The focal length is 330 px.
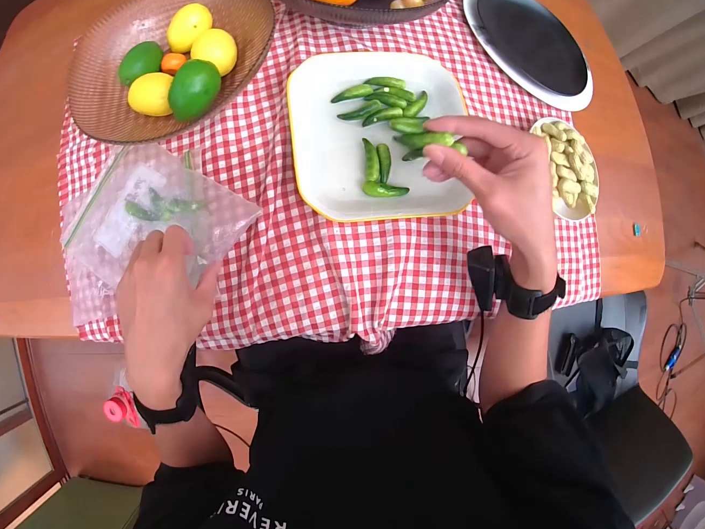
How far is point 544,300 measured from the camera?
27.1 cm

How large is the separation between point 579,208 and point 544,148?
260 millimetres

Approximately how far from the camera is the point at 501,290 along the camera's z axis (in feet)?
0.993

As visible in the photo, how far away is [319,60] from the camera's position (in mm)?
333

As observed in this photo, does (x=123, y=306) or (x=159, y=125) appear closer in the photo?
(x=123, y=306)

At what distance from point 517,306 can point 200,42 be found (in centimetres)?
44.7

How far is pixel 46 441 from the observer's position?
964 millimetres

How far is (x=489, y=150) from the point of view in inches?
9.99

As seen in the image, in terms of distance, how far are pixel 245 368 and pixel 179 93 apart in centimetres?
45.2

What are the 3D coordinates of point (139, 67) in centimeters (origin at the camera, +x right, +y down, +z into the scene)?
(-24.7, -25.1, 29.0)

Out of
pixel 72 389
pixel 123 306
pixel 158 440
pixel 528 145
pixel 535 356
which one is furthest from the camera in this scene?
pixel 72 389

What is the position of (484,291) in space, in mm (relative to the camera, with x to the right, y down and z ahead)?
(136, 26, 322)

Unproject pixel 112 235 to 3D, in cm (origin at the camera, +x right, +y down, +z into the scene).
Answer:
(-28.1, -3.9, 31.8)

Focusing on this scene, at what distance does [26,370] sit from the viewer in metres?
0.969

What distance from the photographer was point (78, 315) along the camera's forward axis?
12.25 inches

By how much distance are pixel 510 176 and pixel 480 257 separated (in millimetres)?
102

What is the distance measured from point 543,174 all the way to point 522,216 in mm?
39

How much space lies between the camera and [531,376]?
32.8cm

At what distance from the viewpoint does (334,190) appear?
13.71 inches

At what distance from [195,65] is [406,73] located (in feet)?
0.803

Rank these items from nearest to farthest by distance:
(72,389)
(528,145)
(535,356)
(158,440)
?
(528,145) < (158,440) < (535,356) < (72,389)
